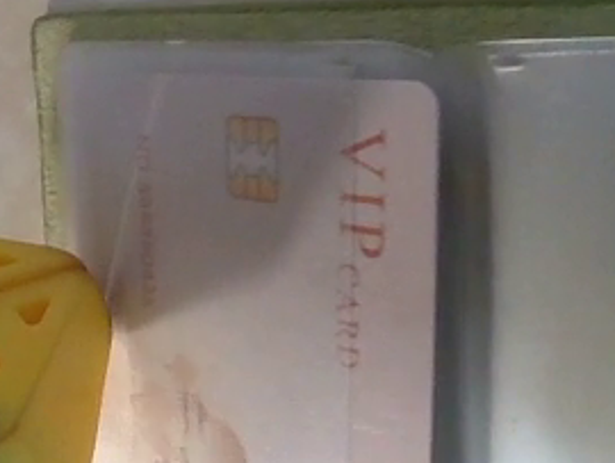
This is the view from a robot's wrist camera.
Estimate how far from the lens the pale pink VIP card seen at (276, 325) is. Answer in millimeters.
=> Looks like 126 millimeters.
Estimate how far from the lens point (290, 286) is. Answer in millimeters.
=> Looks like 124 millimeters.
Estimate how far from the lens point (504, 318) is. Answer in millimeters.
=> Looks like 111 millimeters.
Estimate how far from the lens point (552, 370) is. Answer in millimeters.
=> Looks like 109 millimeters.
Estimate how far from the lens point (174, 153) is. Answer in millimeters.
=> Looks like 127 millimeters.
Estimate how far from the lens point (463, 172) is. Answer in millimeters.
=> Looks like 110 millimeters.
